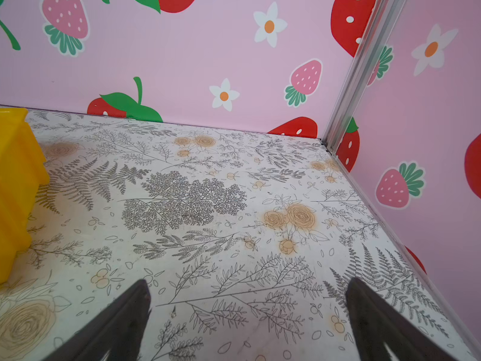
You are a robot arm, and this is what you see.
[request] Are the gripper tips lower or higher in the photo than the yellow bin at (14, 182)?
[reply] In the photo, the gripper tips appear lower than the yellow bin at (14, 182).
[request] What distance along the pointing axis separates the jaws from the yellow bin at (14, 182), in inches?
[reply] Roughly 4.1 in.
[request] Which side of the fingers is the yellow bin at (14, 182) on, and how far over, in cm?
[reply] Looks like 21.2 cm left.
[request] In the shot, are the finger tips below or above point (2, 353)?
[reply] In the shot, the finger tips are above point (2, 353).
